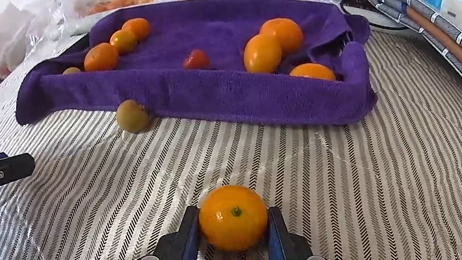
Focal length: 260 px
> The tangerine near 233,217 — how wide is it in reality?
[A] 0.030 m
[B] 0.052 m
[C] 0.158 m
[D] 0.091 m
[A]
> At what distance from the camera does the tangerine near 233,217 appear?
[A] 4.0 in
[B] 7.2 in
[A]
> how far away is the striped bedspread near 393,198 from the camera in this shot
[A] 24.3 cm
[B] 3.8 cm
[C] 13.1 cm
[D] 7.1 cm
[C]
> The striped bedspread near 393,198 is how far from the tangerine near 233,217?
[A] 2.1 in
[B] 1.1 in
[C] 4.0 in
[C]
